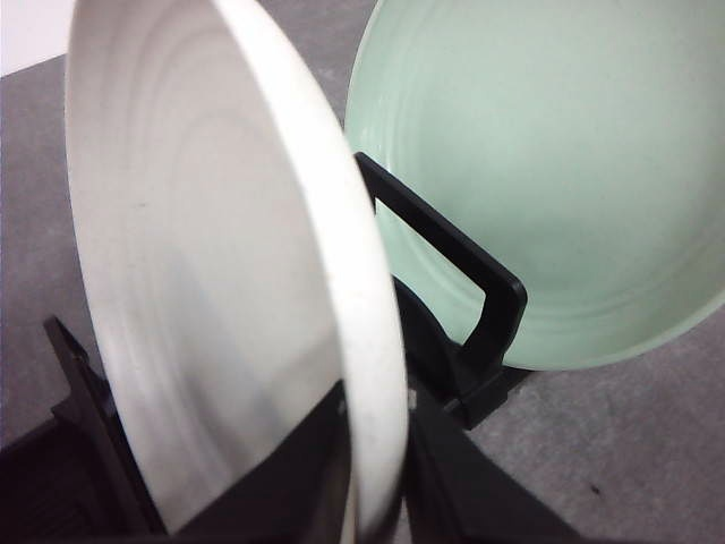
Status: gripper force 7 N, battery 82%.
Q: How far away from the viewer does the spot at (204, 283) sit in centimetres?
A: 19.6 cm
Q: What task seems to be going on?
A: The gripper seems to be handling a white dish near a black rack.
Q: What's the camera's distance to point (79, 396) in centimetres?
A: 18.1 cm
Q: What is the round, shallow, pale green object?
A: Plate
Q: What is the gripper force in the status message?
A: 7 N
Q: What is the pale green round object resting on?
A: It is resting on the grey surface.
